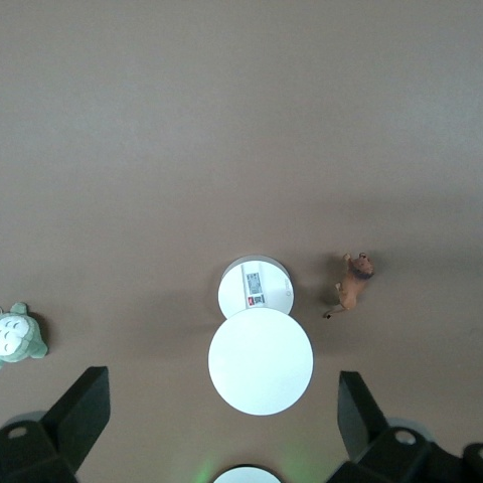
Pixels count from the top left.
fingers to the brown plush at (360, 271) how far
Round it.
17 inches

